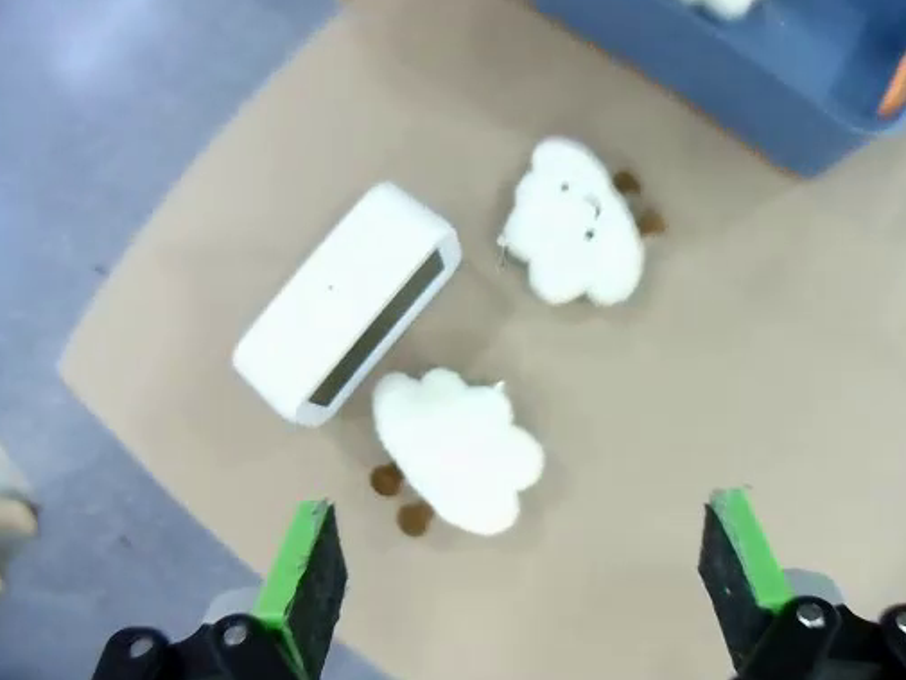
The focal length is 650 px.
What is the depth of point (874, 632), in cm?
9.2
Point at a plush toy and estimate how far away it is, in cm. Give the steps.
Location: (451, 436)
Edges: (386, 452), (542, 452)
Size in pixels = 542 - 386 = 156 px
Physical size ≈ 8.6 cm
Depth = focal length × physical size / size in pixels = 650 × 8.6 / 156 = 35.8 cm
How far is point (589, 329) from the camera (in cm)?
39.6
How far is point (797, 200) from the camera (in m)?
0.420
